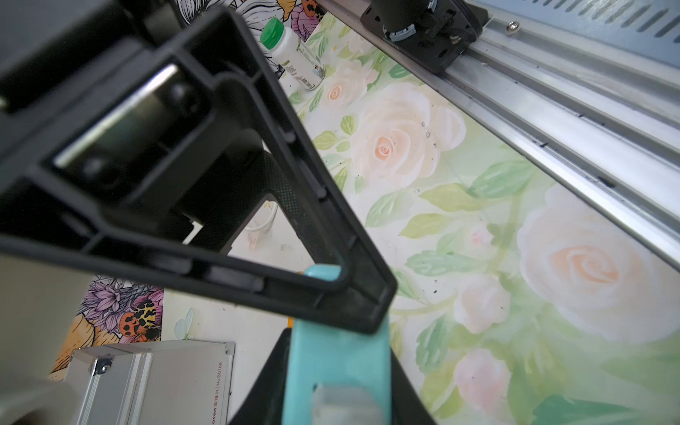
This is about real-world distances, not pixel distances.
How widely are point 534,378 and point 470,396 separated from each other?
4.5cm

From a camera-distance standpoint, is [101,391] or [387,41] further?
[387,41]

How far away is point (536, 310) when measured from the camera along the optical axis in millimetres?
168

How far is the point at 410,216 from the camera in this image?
24.6 cm

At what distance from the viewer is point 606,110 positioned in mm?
174

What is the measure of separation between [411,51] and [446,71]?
55 millimetres

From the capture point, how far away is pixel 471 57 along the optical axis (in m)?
0.26

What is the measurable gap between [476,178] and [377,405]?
8.25 inches

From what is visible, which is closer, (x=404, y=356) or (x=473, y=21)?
(x=404, y=356)

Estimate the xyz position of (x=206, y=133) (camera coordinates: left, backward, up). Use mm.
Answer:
(32, -59, 17)

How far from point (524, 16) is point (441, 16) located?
82mm

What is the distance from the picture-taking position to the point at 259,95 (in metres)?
0.07

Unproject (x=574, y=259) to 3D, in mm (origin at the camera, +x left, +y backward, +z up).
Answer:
(-165, -163, -35)

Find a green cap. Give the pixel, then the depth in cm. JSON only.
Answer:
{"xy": [271, 33], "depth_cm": 35.5}

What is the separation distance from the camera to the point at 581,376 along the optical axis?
14.7 cm

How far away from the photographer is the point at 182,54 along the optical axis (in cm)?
5.3

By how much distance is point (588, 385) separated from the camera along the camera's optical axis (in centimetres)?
14.4

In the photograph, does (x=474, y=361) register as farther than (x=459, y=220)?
No
